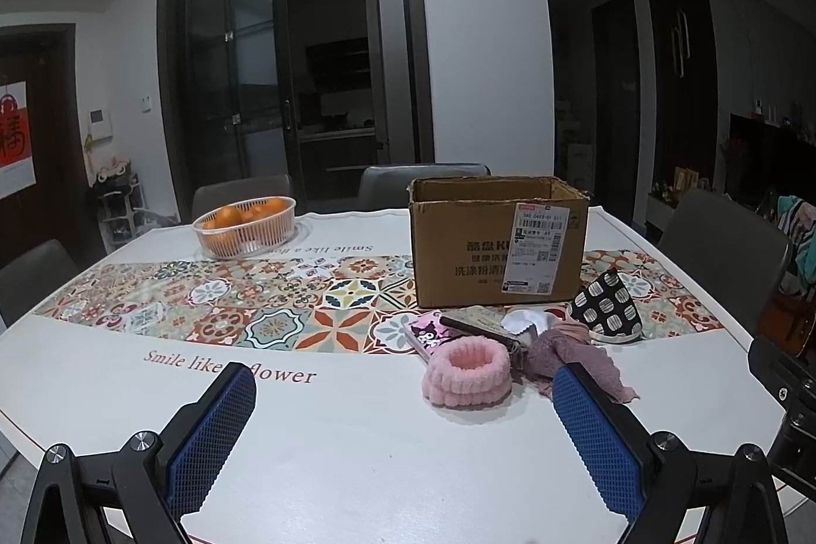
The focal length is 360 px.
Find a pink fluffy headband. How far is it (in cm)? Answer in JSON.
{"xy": [467, 378], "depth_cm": 30.2}
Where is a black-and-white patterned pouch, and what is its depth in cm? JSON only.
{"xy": [608, 313], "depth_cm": 38.2}
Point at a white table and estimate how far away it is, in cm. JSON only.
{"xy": [350, 480], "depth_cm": 25.8}
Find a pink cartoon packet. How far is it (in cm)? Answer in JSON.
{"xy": [429, 333], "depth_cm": 39.8}
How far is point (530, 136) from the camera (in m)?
1.564
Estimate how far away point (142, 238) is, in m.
0.952
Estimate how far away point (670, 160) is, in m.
2.132
